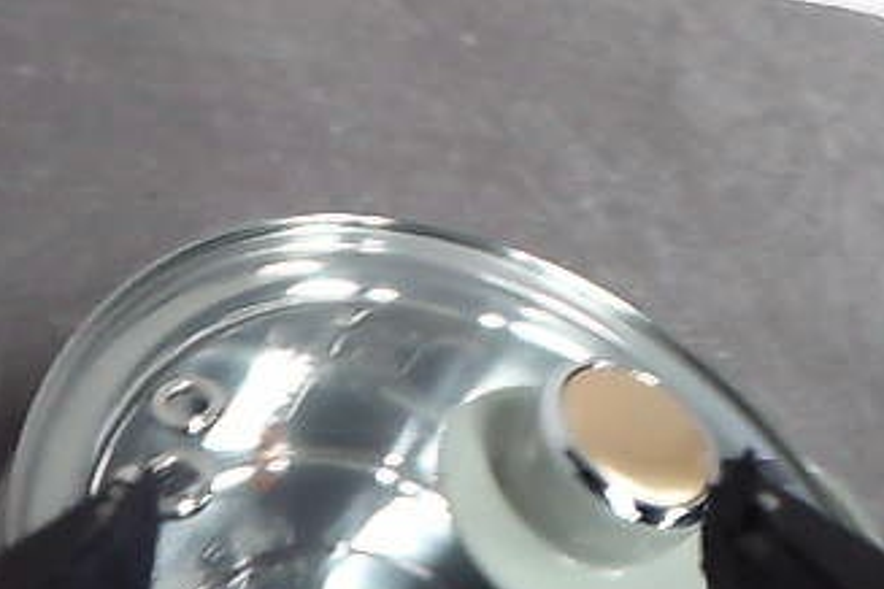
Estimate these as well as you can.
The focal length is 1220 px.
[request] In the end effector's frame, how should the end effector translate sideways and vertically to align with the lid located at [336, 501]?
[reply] Left: 3.2 cm and down: 13.3 cm.
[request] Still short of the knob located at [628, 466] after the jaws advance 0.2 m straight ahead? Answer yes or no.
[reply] No.
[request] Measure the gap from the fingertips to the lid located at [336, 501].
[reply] Approx. 26.4 cm.
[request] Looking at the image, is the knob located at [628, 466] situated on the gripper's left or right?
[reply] Right.
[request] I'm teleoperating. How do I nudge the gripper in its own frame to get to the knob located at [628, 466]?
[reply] Right: 3.9 cm, down: 5.9 cm and forward: 11.9 cm.
